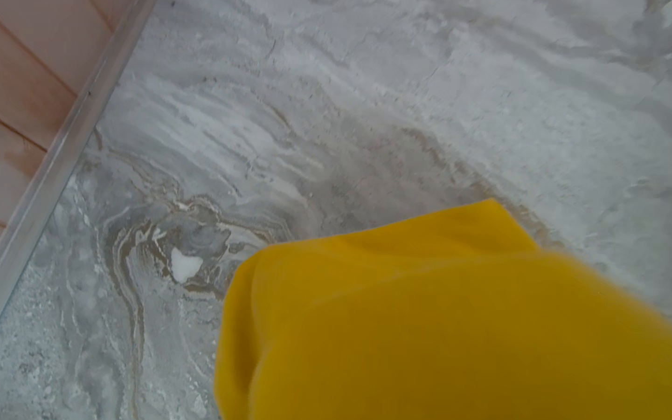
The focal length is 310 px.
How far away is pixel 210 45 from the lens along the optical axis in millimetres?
227

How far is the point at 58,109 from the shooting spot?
0.807ft

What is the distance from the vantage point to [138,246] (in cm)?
18.2

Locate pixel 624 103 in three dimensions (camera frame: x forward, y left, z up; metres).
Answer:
(0.230, -0.181, 0.063)

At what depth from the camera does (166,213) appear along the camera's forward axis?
189mm

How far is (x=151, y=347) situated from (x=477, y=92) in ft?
0.834

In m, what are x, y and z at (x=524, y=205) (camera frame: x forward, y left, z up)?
(0.206, -0.111, 0.002)

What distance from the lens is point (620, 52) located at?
24.1 cm

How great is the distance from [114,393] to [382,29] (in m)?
0.280

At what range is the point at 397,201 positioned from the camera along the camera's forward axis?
7.89 inches

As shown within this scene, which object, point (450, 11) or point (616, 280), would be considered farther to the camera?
point (450, 11)

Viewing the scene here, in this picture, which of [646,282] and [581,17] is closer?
[646,282]

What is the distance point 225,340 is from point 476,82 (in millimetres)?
220

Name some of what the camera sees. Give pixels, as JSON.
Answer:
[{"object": "cloth", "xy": [460, 348]}]

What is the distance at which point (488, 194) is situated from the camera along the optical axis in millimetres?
206

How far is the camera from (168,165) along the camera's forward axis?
198 mm

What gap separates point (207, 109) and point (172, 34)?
2.78 inches
